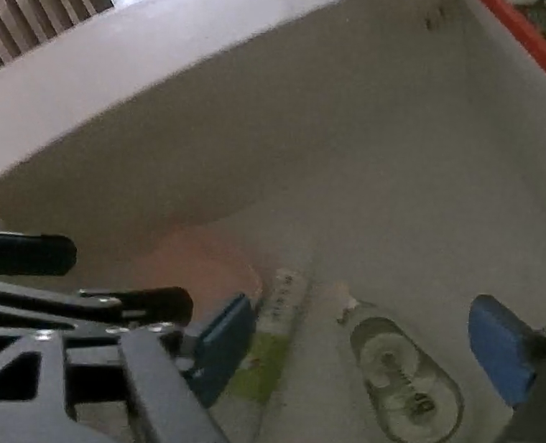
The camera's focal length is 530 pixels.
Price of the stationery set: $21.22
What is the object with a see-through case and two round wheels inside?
a correction tape dispenser

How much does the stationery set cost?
The stationery set costs $21.22.

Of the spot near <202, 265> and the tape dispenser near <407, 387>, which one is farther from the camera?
That's the spot near <202, 265>.

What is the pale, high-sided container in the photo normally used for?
holding or storing things

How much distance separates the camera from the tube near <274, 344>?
Estimated at 250 mm.

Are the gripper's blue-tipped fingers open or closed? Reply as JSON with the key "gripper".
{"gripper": "open"}

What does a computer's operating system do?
It manages the computer's hardware and lets other programs run.

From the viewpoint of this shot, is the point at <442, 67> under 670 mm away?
yep

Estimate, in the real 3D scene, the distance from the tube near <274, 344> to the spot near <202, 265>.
It comes to 61 mm.

